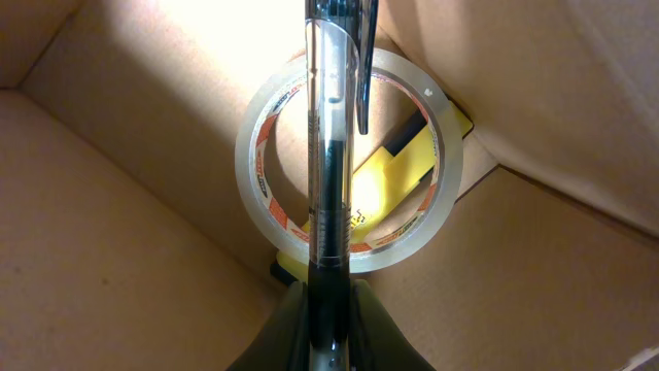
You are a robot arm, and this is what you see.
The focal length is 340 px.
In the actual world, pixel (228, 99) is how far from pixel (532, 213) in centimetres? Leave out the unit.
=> 13.4
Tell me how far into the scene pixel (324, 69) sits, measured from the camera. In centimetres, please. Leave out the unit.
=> 7.0
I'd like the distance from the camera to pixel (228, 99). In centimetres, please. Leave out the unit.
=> 14.9
